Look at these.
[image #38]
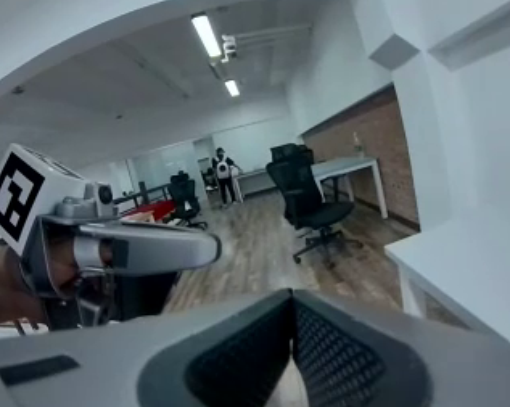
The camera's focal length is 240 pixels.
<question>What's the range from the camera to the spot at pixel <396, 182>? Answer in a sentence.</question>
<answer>Its depth is about 7.4 ft.</answer>
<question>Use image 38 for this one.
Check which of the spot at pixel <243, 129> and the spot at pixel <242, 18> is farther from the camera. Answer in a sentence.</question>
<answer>It's the spot at pixel <243, 129>.</answer>
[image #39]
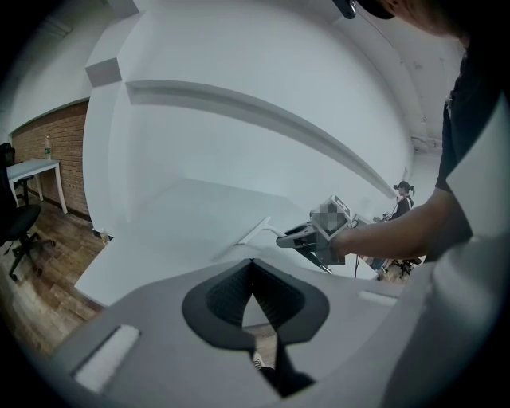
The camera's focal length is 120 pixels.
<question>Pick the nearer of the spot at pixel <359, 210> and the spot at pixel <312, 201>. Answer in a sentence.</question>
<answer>The spot at pixel <312, 201> is closer.</answer>
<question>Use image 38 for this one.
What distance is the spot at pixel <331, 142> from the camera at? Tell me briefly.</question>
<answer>Close to 12.9 ft.</answer>
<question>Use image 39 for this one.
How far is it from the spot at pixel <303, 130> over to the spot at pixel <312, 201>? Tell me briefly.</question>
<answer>2.7 ft or so.</answer>
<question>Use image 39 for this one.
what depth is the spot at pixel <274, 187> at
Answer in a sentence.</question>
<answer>Its depth is about 4.0 ft.</answer>
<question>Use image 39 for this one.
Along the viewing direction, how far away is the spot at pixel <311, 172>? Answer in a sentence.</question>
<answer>The depth is 4.1 ft.</answer>
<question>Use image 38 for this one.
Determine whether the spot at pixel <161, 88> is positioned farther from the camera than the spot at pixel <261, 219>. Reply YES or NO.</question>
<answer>YES</answer>
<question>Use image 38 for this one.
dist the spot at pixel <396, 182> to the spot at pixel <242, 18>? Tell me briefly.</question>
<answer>Best guess: 10.7 ft.</answer>
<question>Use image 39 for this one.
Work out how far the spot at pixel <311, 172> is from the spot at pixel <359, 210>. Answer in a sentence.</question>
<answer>I'd say 4.7 ft.</answer>
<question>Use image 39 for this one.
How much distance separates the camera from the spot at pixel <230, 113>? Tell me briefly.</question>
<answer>2.8 ft.</answer>
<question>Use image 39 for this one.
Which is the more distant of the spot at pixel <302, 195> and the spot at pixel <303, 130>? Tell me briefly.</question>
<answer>Farther: the spot at pixel <302, 195></answer>
